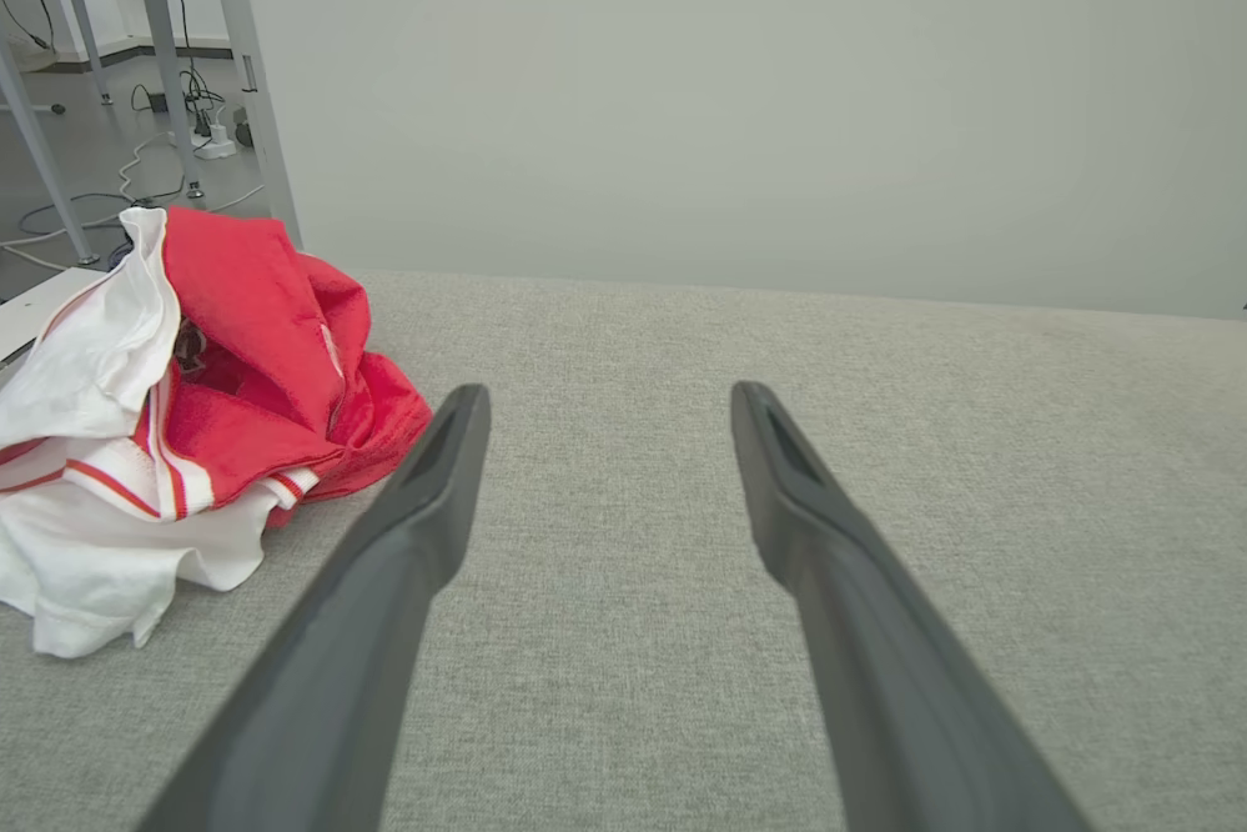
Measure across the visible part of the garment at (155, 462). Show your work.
Real size ≈ 18.3 cm
Opposite edges: (29, 614), (323, 262)
Apparent size = √((323 − 29)² + (614 − 262)²) = 459 px
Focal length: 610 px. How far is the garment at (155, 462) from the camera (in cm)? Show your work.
Depth = focal length × real size / apparent size = 610 × 18.3 / 459 = 24.3 cm
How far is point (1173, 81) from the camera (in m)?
0.565
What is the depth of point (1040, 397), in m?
0.353
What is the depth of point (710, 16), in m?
0.555
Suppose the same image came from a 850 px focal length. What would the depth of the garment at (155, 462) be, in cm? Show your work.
Depth = focal length × real size / apparent size = 850 × 18.3 / 459 = 33.9 cm
